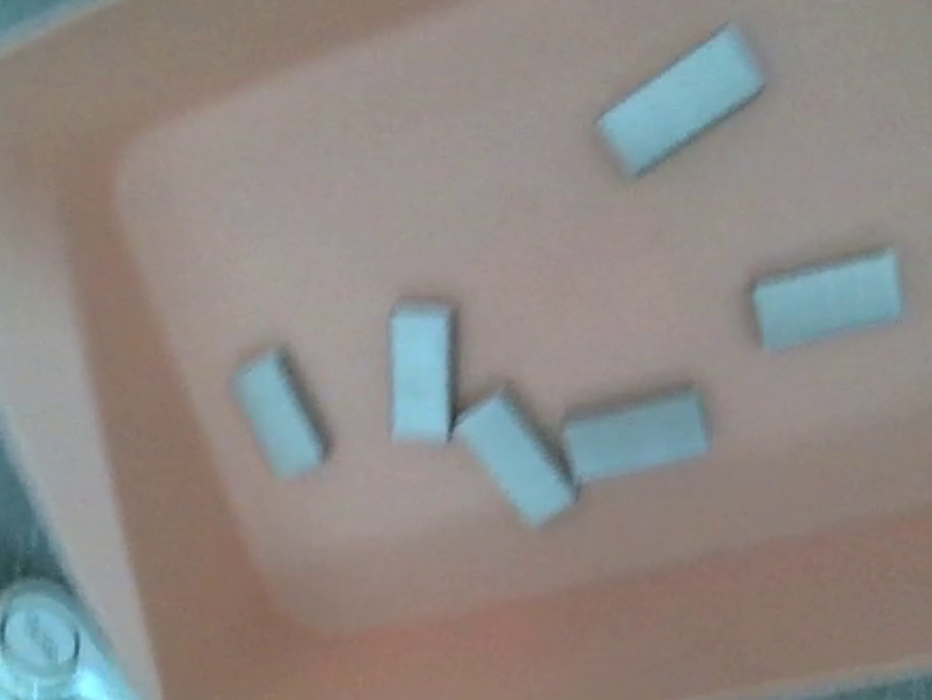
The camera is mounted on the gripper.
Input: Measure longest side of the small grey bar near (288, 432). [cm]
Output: 2.6 cm
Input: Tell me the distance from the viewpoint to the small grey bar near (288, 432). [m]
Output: 0.180 m
